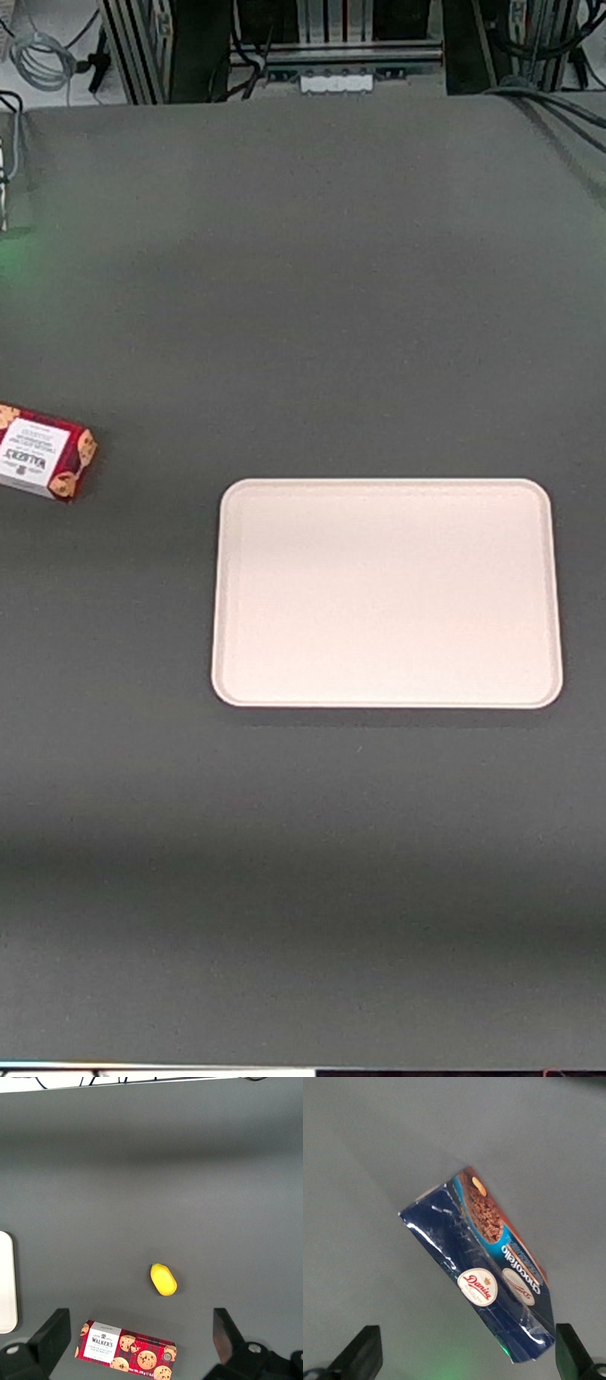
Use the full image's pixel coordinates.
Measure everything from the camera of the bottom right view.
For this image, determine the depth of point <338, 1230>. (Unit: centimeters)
~37.8 centimeters
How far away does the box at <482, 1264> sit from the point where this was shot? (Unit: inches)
~7.5 inches
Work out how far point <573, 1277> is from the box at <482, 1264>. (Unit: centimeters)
~19.0 centimeters
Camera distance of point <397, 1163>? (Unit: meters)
~0.329 meters
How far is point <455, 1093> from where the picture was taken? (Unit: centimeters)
~28.9 centimeters
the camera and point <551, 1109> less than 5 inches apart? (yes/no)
no
